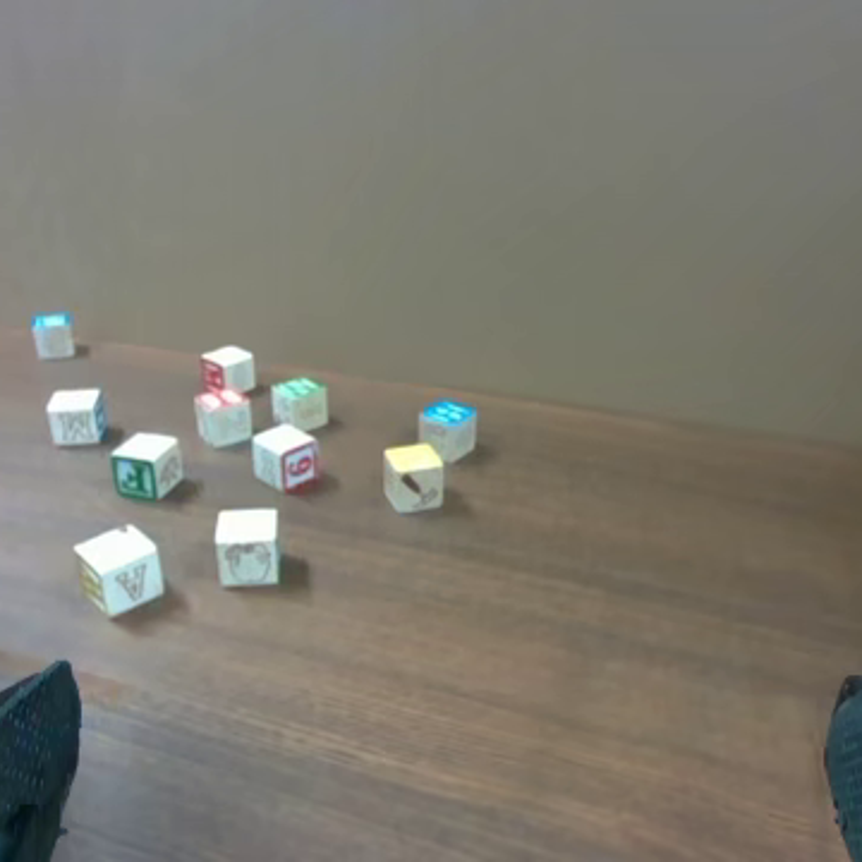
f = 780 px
Find the true width of the cream cube seen at (x=118, y=554). Use metres. Answer in JSON. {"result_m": 0.040}
Could you estimate how far the cream cube seen at (x=118, y=554) is from the camera (metres)? Answer in JSON. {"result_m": 0.382}
